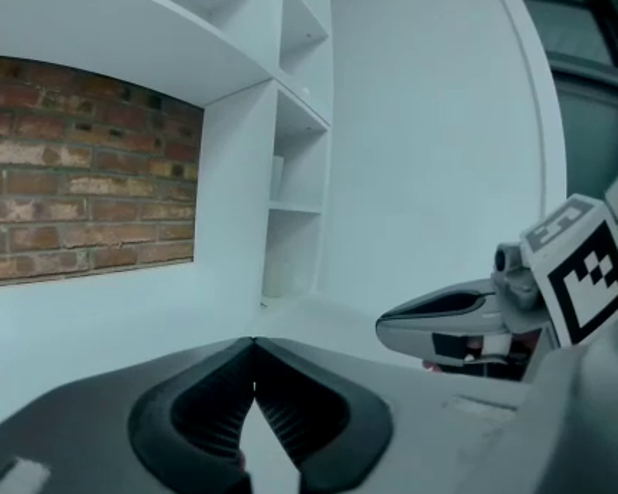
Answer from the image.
1. How far do you reckon the spot at [192, 337] is from the spot at [224, 218]?
A: 10.2 inches
B: 4.6 inches
A
2. Estimate depth: the spot at [224, 218].
A: 8.9 inches
B: 4.5 inches
C: 2.3 inches
D: 17.7 inches
D
3. When you look at this photo, can you tell me which of the two, the spot at [192, 337] or the spot at [258, 279], is positioned farther away from the camera that took it?
A: the spot at [192, 337]
B: the spot at [258, 279]
B
4. what's the real distance the spot at [265, 215] to the spot at [73, 259]
A: 17.8 inches
B: 8.7 inches
A
5. distance from camera to the spot at [73, 259]?
A: 1.5 inches
B: 12.0 inches
C: 6.0 inches
D: 3.0 inches
B
